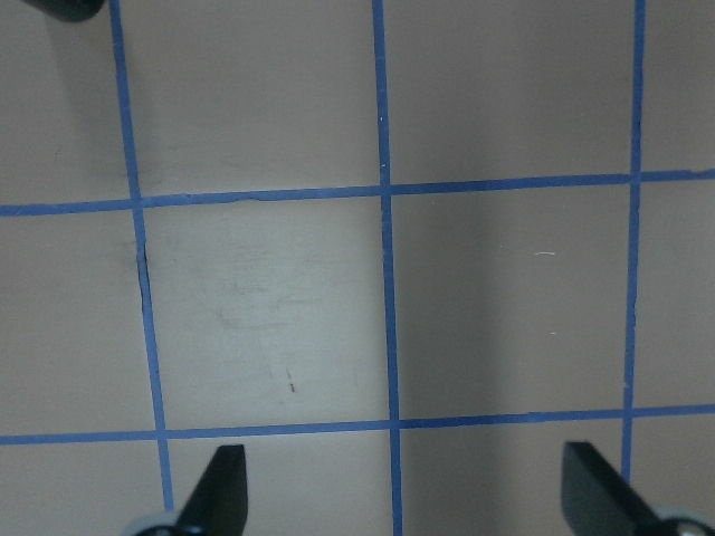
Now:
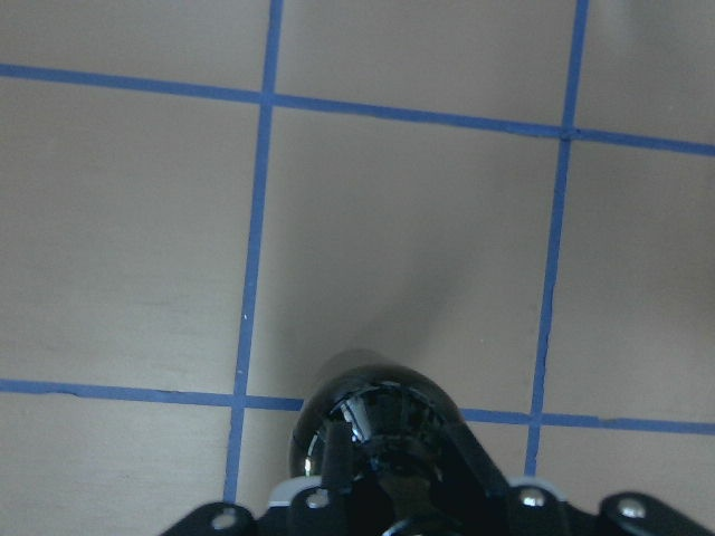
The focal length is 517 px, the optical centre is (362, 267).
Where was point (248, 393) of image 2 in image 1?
[392, 182]
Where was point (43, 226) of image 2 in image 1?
[212, 65]
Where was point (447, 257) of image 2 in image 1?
[546, 44]
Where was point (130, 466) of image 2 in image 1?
[308, 251]
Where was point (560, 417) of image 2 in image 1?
[656, 173]
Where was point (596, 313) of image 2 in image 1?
[682, 78]
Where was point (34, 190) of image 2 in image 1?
[200, 36]
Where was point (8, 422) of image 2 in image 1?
[211, 227]
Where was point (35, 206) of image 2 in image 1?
[203, 49]
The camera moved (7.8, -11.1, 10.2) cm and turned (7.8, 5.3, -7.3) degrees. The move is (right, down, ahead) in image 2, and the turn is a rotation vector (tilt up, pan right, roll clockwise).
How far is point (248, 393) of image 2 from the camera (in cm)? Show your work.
In image 1: (392, 182)
Lens distortion: small
Without the rotation = (392, 182) rotated by (-7.8, -5.3, 7.3) degrees = (350, 254)
Shift in y = 254 - 393 = -139 px
Pixels from centre = 254 - 267 = -13 px
Depth = (focal length * move down - pixels from centre * move ahead) / shift = (517 * (-11.1) - (-13) * 10.2) / (-139) = (-5738.7 - (-132.6)) / (-139) = -5606.1 / (-139) = 40.3 cm
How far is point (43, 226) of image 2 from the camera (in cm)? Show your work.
In image 1: (212, 65)
Lens distortion: small
Without the rotation = (212, 65) rotated by (-7.8, -5.3, 7.3) degrees = (189, 118)
Shift in x = 189 - 43 = 146 px
Pixels from centre = 189 - 362 = -173 px
Depth = (focal length * move right - pixels from centre * move ahead) / shift = (517 * 7.8 - (-173) * 10.2) / 146 = (4032.6 - (-1764.6)) / 146 = 5797.2 / 146 = 39.7 cm
